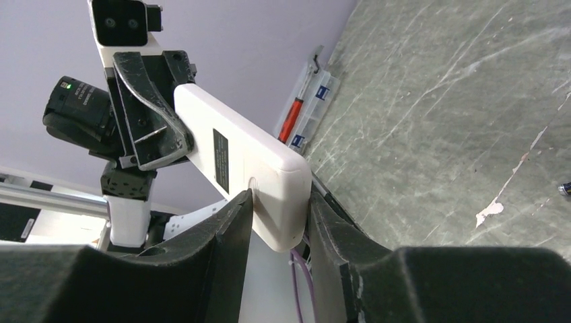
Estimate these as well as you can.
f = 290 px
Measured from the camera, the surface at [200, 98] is 0.177 metres away.
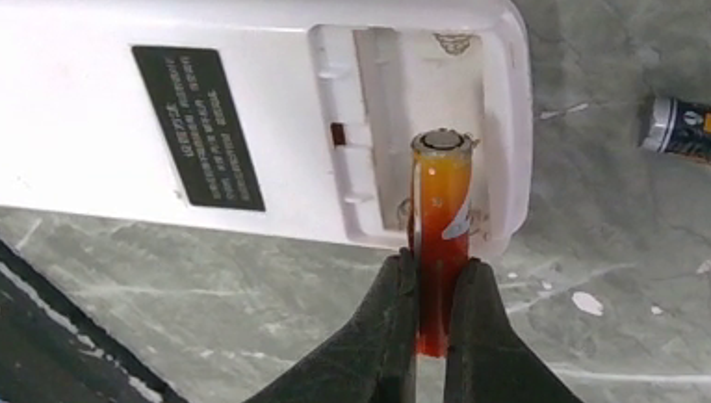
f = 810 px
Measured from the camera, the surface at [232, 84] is 0.146 metres away.
